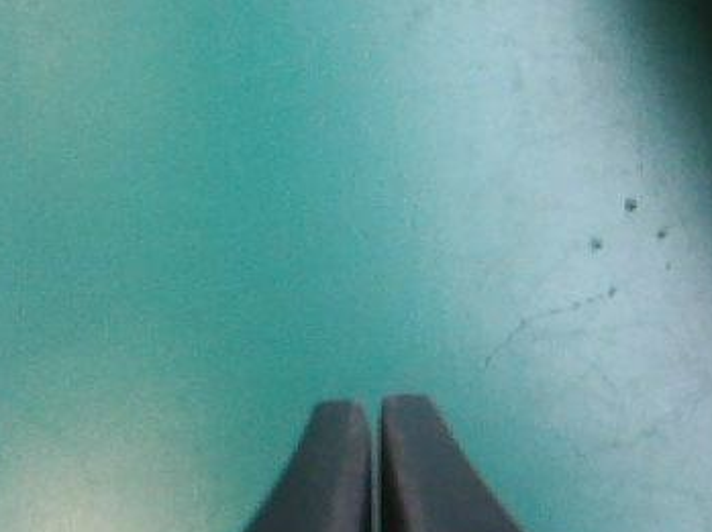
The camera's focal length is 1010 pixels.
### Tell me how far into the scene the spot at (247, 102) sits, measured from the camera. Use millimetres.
Around 282 millimetres

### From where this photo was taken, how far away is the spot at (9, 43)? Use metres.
Around 0.294 metres

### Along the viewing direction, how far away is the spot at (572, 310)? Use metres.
Around 0.263 metres

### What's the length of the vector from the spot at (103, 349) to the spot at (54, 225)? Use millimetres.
Around 38 millimetres

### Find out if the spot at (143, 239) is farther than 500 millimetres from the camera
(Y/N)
N

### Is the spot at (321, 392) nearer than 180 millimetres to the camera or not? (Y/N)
N

